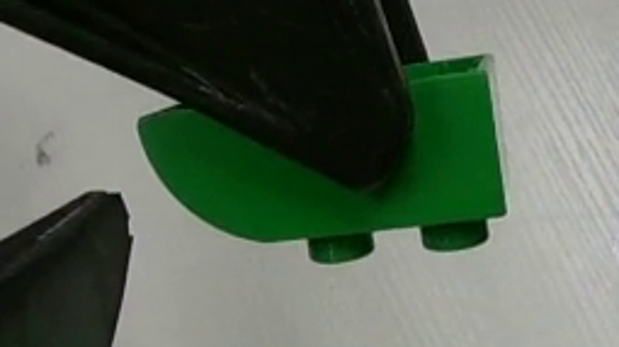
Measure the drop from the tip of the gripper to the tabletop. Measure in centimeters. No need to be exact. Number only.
26
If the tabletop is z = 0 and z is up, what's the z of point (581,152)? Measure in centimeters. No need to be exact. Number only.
0
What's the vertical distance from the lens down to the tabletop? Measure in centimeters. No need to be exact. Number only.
40
